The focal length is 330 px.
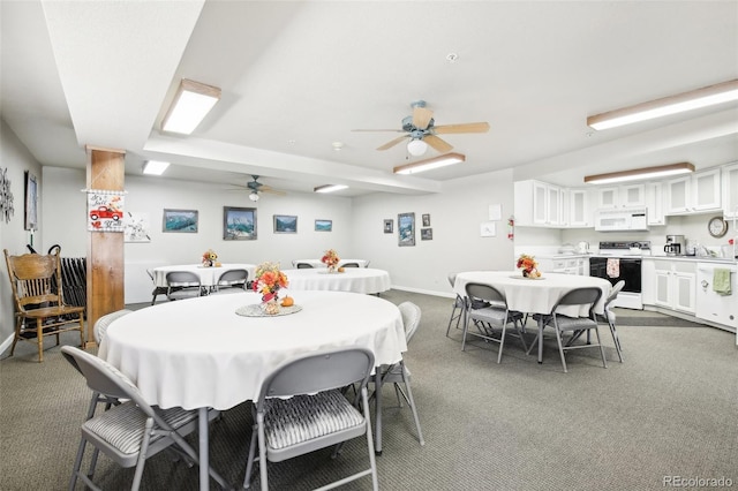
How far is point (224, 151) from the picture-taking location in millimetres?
4598

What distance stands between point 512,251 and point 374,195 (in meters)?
4.15

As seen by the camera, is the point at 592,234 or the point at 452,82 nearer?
the point at 452,82

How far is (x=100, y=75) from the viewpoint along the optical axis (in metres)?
2.26

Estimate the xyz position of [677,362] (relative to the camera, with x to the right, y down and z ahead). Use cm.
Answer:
(305, 116, 330)

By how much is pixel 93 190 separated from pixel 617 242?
8.34 meters

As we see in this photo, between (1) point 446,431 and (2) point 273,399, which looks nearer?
(2) point 273,399

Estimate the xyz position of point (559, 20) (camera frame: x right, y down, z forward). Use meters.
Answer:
(1.19, -1.41, 2.08)

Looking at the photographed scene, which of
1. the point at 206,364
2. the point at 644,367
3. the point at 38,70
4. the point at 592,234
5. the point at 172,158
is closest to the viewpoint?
the point at 206,364

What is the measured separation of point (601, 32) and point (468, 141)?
91.6 inches

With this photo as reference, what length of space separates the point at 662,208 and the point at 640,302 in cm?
164

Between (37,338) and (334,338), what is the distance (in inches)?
164

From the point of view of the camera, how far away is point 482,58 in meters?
2.50

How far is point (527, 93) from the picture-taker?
3105mm

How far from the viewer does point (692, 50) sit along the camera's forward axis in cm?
242

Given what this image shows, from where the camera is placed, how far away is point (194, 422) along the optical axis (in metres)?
1.53

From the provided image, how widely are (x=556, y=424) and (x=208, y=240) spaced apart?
7.22m

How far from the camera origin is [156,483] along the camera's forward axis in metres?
1.71

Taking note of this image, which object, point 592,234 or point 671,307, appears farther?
point 592,234

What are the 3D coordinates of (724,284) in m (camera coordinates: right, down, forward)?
(4.50, 0.49, 4.22)

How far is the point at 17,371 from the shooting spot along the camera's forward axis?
3.12 meters

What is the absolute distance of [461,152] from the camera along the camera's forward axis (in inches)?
201

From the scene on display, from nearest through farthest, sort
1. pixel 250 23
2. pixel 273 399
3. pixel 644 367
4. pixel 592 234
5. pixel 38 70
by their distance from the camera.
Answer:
pixel 273 399 < pixel 250 23 < pixel 38 70 < pixel 644 367 < pixel 592 234
